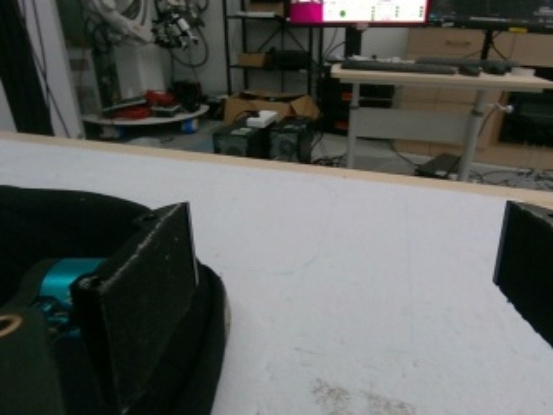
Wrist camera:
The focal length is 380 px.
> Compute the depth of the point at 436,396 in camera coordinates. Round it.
Maybe 18 cm.
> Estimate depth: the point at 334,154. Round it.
It's 255 cm away.
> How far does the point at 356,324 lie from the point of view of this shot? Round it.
Maybe 23 cm.
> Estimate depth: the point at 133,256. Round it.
7 cm from the camera.
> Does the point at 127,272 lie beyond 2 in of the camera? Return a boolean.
True
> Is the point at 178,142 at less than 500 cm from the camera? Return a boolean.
True
